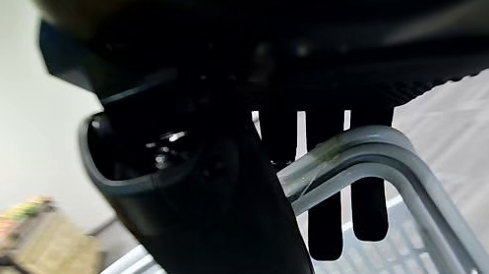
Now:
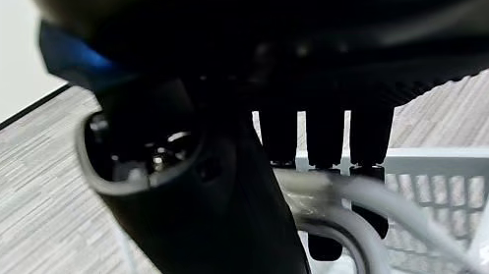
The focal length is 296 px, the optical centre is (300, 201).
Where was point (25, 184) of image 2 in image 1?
hidden
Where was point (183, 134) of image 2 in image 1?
on the gripper
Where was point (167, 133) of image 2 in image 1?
on the gripper
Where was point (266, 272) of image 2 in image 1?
on the gripper
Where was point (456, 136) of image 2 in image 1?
out of view
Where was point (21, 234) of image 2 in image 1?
hidden
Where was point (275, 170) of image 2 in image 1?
on the gripper
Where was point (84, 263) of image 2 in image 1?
out of view
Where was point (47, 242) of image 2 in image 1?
out of view
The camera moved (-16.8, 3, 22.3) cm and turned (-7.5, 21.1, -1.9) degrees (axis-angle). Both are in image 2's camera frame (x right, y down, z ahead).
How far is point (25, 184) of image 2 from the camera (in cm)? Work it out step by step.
Match in image 1: hidden, so can't triangulate
Depth ≈ 130.1 cm
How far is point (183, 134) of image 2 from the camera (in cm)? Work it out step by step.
Match in image 1: it moves with the camera, so can't triangulate
Depth ≈ 5.9 cm
